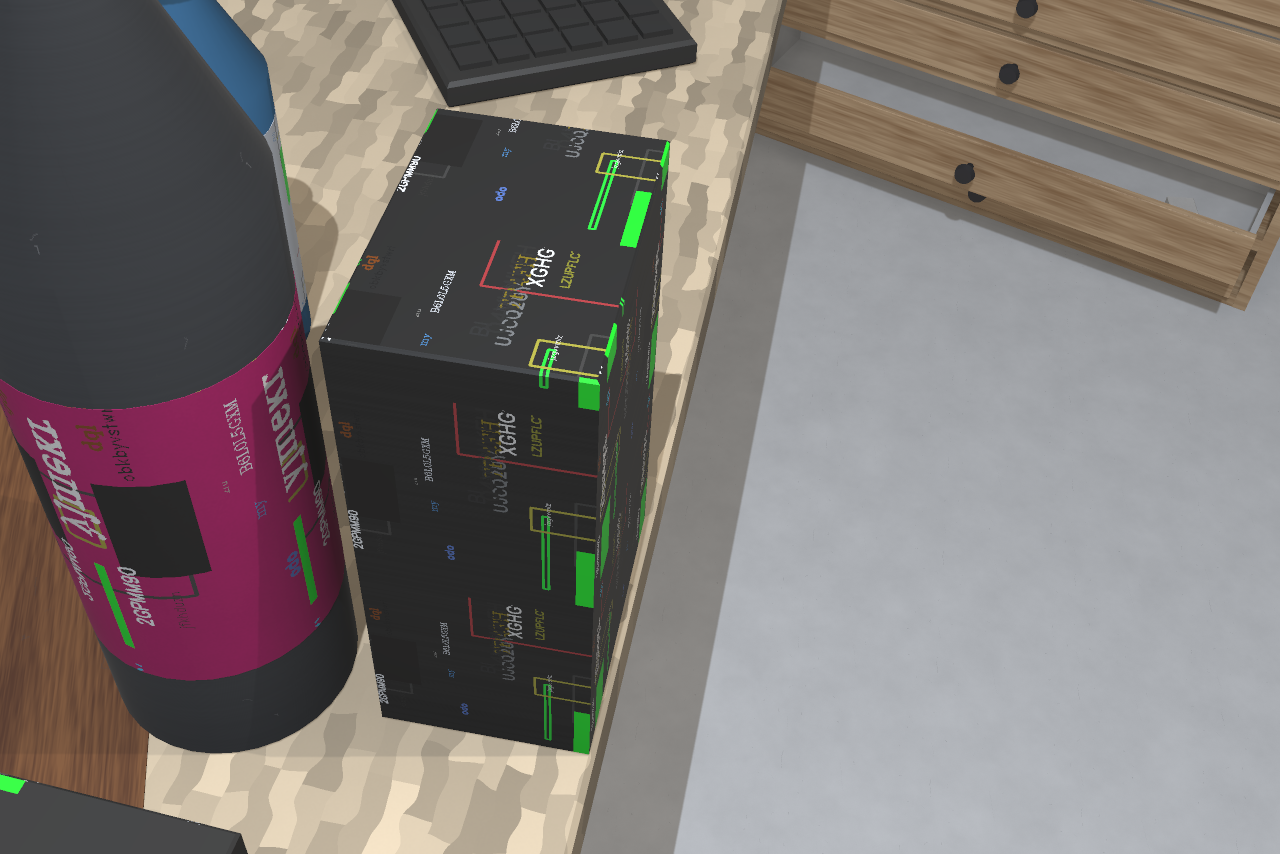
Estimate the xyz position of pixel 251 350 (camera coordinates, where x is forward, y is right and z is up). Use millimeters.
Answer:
(328, -92, 18)

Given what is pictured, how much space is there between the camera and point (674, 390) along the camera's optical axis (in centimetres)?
54.4

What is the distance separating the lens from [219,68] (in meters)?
0.46

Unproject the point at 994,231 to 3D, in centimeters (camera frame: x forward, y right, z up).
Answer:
(204.6, 52.1, 28.7)

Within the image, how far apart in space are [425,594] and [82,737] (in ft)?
0.42

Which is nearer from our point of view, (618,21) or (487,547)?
(487,547)

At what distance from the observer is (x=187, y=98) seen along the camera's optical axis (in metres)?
0.29

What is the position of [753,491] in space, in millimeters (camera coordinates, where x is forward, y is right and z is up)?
(1673, 136, -78)

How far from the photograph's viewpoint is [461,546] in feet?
1.20

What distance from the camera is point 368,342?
32.0 cm

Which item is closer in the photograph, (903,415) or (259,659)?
(259,659)

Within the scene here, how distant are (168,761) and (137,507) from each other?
0.12 meters

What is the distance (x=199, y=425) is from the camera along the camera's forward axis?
329mm

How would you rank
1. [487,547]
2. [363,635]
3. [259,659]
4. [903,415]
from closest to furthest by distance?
[487,547] → [259,659] → [363,635] → [903,415]

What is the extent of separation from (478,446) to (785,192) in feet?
5.93

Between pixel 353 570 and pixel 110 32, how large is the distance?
0.24 m

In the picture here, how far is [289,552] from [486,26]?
1.281 ft

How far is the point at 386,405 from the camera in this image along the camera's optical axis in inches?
13.10

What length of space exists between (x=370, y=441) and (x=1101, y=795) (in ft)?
4.09

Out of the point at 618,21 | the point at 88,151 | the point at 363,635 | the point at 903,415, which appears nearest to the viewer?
the point at 88,151

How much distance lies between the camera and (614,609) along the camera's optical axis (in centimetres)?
43.8

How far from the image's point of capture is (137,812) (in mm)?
305
